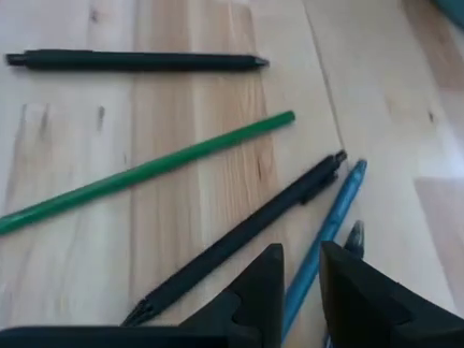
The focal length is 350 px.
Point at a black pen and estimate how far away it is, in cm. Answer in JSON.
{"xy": [39, 59], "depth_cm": 18.7}
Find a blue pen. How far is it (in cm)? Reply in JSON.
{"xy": [305, 274], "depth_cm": 17.0}
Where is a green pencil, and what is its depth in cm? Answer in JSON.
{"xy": [14, 220], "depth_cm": 15.1}
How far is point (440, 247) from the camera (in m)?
0.202
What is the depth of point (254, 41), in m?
0.240
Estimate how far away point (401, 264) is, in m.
0.191
